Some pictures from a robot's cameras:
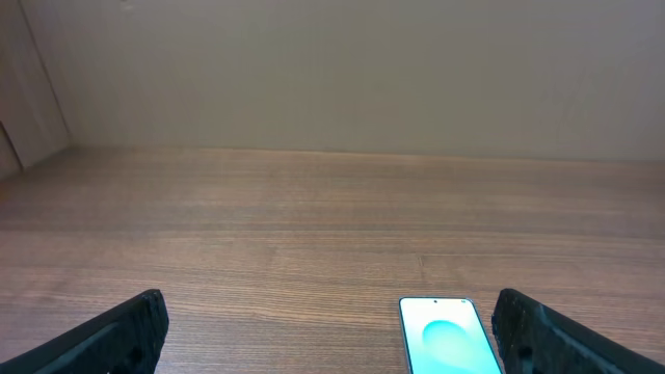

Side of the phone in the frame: right.
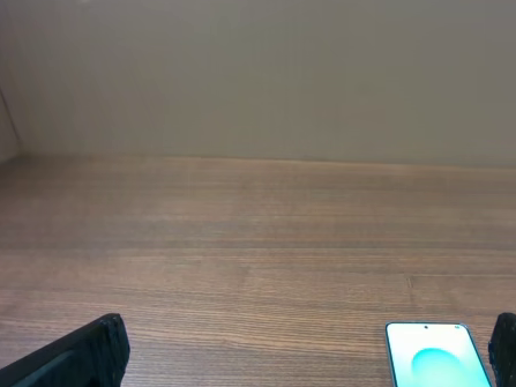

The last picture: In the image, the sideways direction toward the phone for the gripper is right.
